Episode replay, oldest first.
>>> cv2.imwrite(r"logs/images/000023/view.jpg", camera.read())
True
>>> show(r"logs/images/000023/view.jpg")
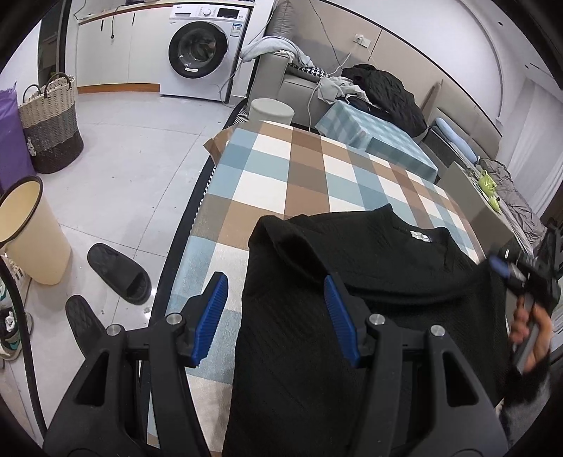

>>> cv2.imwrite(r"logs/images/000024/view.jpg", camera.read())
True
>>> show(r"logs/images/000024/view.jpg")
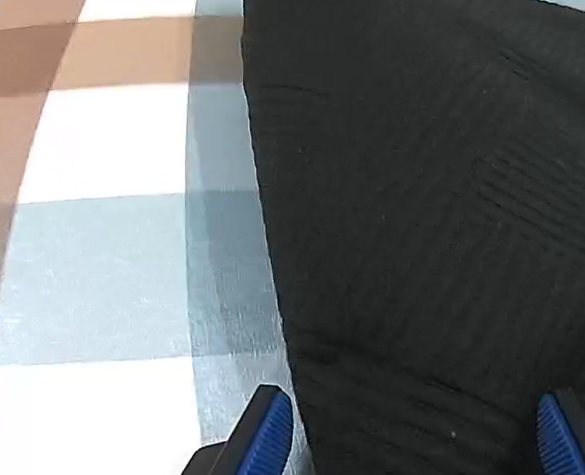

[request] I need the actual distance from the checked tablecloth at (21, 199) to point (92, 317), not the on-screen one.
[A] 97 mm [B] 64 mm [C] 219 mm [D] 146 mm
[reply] B
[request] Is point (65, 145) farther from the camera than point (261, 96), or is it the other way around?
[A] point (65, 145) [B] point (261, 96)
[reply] A
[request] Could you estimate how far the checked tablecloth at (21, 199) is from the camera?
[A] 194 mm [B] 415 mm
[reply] A
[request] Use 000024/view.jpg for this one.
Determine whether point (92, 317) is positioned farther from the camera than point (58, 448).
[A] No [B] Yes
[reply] B
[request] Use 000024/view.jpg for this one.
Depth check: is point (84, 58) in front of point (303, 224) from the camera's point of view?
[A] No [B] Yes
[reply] A
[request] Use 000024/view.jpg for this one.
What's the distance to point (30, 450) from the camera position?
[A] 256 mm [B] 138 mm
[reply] B
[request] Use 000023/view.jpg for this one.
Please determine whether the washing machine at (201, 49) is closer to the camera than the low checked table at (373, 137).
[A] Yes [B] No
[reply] B
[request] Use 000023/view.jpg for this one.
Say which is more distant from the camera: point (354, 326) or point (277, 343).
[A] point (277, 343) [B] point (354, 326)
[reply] A
